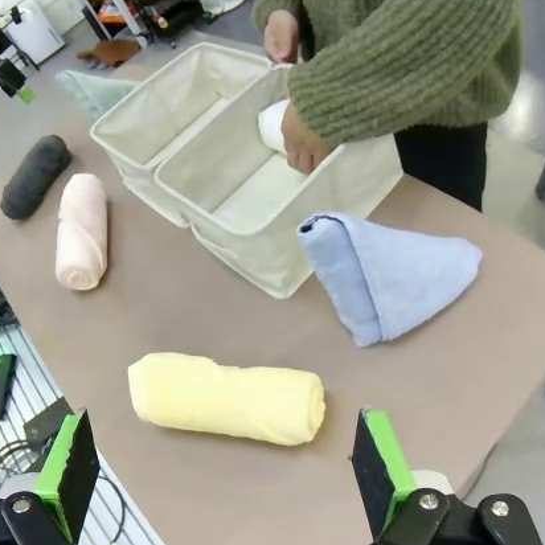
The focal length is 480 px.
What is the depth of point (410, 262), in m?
0.49
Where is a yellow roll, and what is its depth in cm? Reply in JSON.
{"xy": [179, 390], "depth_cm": 54.2}
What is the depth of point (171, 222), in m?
0.80
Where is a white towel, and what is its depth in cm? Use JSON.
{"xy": [82, 232], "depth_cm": 76.5}
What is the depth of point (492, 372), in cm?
48.2
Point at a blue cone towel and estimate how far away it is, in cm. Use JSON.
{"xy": [388, 278], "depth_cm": 48.1}
